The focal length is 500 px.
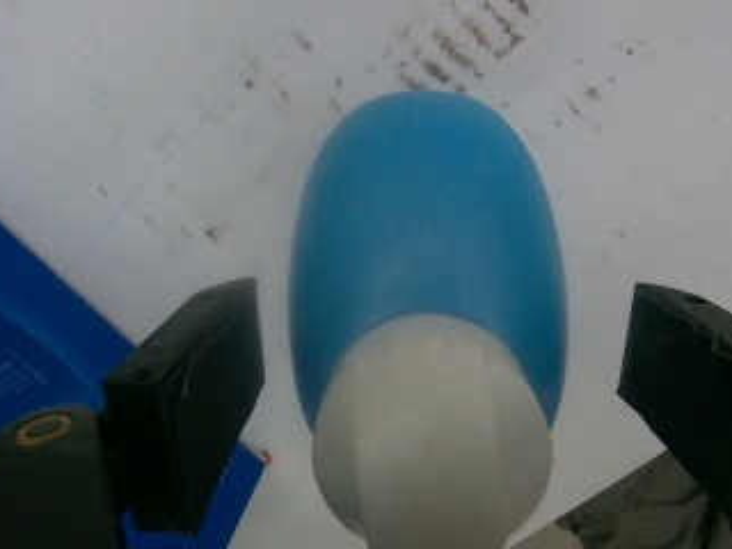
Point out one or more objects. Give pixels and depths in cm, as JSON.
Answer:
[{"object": "white cap", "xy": [433, 440], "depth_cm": 5.0}]

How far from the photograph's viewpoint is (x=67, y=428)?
0.211 ft

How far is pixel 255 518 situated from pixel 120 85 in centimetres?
25.6

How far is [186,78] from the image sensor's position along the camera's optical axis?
0.236 metres

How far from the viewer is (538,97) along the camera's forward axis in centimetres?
22.3

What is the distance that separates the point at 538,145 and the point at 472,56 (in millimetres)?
51

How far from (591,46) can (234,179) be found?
0.579ft

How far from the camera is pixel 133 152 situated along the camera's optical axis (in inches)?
9.81

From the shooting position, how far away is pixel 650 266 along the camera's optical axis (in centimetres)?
24.1

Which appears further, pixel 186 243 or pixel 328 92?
pixel 186 243

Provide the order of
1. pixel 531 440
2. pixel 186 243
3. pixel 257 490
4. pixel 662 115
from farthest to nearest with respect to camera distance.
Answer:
pixel 257 490 → pixel 186 243 → pixel 662 115 → pixel 531 440

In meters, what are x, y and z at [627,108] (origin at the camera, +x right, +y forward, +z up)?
(0.120, 0.220, 0.076)

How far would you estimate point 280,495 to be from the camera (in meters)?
0.305

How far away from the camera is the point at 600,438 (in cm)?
27.3

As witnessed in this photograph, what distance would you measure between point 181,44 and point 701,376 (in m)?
0.241

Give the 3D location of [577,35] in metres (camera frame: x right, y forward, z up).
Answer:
(0.094, 0.214, 0.106)

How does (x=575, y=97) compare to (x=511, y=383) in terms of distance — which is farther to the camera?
(x=575, y=97)

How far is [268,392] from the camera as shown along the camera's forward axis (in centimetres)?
28.3
